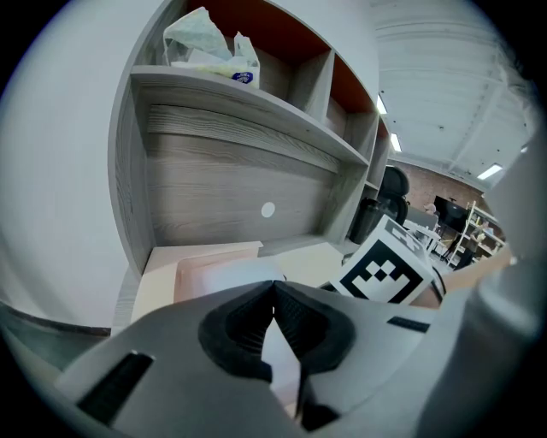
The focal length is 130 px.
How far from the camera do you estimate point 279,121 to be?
22.1 centimetres

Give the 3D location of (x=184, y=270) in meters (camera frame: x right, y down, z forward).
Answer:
(-0.160, 0.095, 0.196)

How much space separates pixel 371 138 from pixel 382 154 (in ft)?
0.836

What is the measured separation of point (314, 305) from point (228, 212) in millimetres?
301

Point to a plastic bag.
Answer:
(205, 43)

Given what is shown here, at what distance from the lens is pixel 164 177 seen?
0.688 ft

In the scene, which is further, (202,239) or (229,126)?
(202,239)

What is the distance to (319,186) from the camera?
47.0 cm

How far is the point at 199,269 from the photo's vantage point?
227mm

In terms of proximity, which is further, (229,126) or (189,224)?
(189,224)

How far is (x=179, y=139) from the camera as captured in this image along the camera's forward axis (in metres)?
0.195

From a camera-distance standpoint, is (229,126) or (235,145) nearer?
(229,126)

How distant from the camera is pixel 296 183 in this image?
40.5cm

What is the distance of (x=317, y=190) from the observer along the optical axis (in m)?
0.475

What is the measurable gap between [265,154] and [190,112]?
0.632ft

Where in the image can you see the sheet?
(279, 354)

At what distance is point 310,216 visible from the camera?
20.39 inches

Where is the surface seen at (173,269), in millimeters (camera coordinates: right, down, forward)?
(-159, 82, 169)

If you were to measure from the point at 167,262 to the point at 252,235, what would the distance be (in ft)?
0.810
